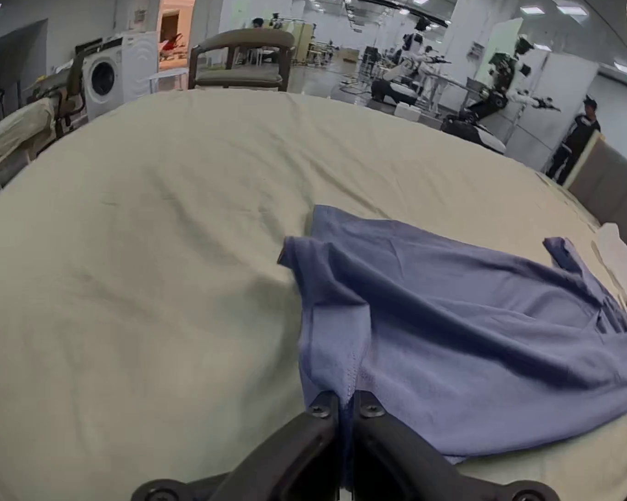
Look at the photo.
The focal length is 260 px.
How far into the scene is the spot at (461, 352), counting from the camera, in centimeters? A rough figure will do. Approximately 18 cm.
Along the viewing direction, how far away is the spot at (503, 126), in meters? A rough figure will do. Approximately 2.80 m.
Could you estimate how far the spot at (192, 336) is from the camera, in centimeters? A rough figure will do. Approximately 19 cm.
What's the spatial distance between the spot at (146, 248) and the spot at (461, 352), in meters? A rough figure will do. Approximately 0.32 m.
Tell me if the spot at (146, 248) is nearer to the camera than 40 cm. Yes.
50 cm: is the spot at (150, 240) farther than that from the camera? No.
